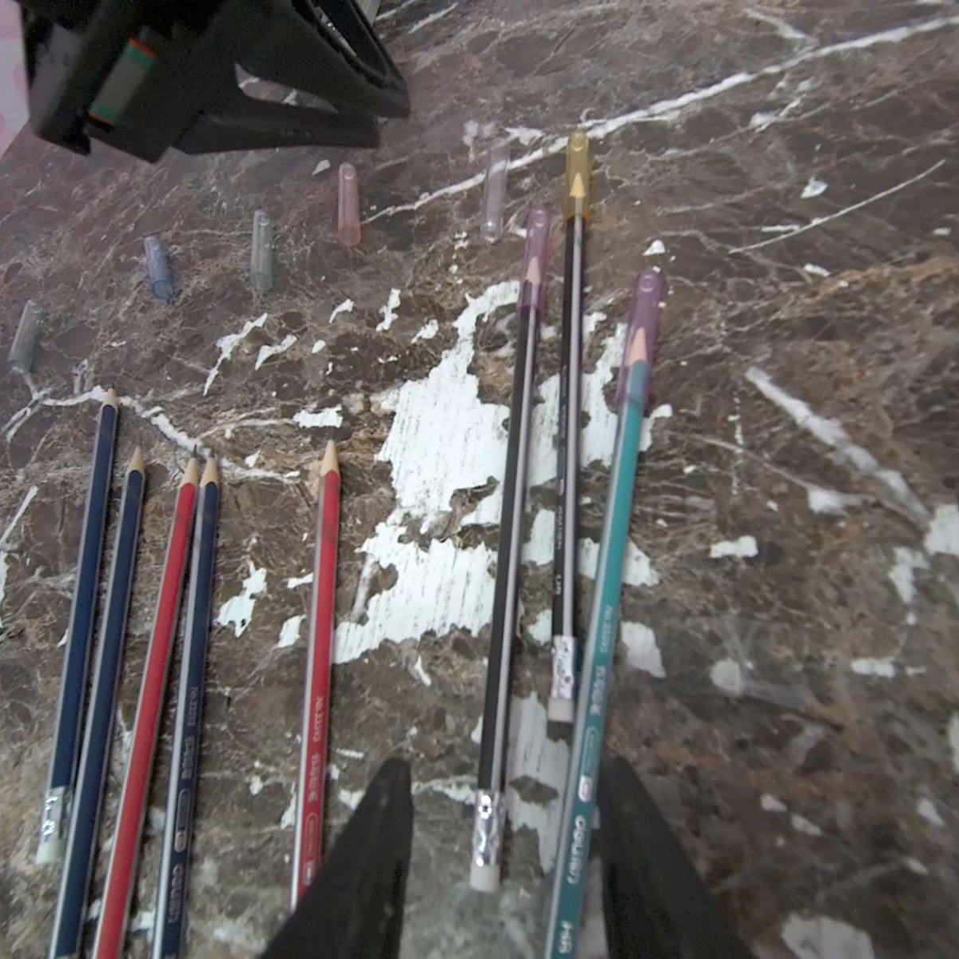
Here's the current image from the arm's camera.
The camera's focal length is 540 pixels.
Measured left/right from the fingertips, the black pencil at 91,544 sits 16.3 cm left.
Measured from the camera, the black pencil at 91,544 is 21.3 cm away.
The TCP must translate sideways to align with the green pencil at 634,384, by 3.9 cm right.
I need to move sideways to line up with the red pencil at 149,707, and the move is 11.3 cm left.
